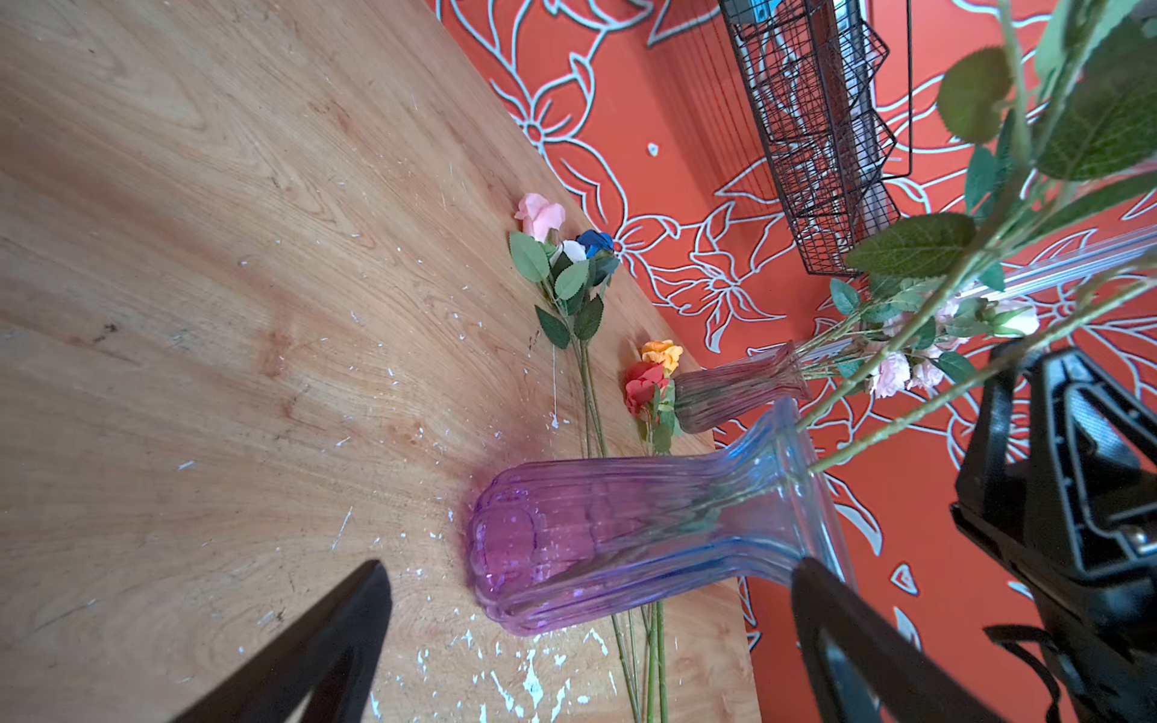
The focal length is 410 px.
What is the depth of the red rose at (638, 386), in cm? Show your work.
Real size ≈ 7.1 cm
Edge pixels: (625, 400), (661, 364)
Size in the image = √((661 - 625)² + (400 - 364)²) = 51 px
Depth = focal length × real size / size in the image = 410 × 7.1 / 51 = 57.1 cm
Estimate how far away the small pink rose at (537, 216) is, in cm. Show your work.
Real size ≈ 4.8 cm
Edge pixels: (519, 208), (559, 227)
Size in the image = √((559 - 519)² + (227 - 208)²) = 44 px
Depth = focal length × real size / size in the image = 410 × 4.8 / 44 = 44.7 cm
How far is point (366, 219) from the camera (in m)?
0.293
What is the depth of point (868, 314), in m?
0.555
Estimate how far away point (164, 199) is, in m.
0.197
